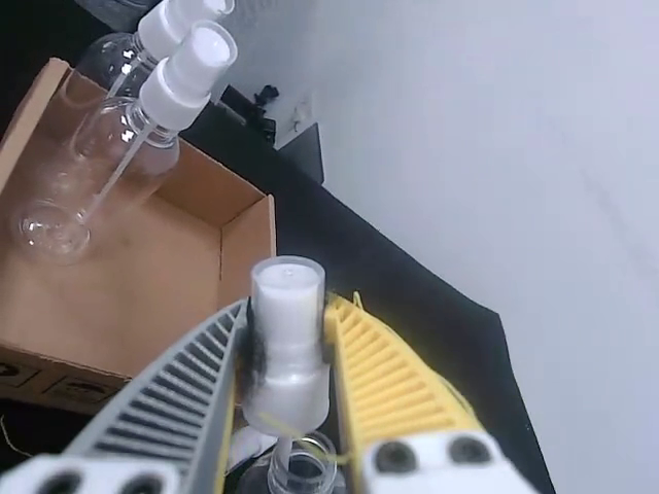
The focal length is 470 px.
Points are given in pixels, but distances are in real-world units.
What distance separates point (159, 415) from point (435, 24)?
1190 millimetres

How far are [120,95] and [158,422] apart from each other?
0.18 meters

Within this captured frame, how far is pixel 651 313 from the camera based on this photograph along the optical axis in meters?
0.62

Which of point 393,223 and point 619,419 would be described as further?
point 393,223

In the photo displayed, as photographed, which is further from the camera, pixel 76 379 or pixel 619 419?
pixel 619 419

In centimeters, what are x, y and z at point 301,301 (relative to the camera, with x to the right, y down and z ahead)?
(-0.4, 1.5, 11.6)

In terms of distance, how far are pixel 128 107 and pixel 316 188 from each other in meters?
0.32

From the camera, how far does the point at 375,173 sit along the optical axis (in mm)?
1102

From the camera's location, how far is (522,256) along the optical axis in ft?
2.53

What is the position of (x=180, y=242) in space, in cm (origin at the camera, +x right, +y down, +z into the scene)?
(-9.3, 0.1, 31.5)

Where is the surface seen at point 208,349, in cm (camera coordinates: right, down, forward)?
(-2.6, 2.5, 10.9)

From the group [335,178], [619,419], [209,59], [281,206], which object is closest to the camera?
[209,59]

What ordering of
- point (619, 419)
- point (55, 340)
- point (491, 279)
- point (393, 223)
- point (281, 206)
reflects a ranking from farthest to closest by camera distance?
point (393, 223) > point (491, 279) > point (619, 419) > point (281, 206) > point (55, 340)

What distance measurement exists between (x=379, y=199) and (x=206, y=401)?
3.263 feet

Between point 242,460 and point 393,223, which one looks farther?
point 393,223

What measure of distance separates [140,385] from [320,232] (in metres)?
0.38

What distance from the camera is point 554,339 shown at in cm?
70.2

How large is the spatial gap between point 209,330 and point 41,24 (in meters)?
0.32

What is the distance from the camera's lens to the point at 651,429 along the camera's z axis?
58.8cm

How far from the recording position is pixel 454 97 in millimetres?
983

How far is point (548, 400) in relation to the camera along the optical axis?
685mm

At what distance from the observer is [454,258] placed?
0.87m

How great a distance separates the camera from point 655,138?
670mm
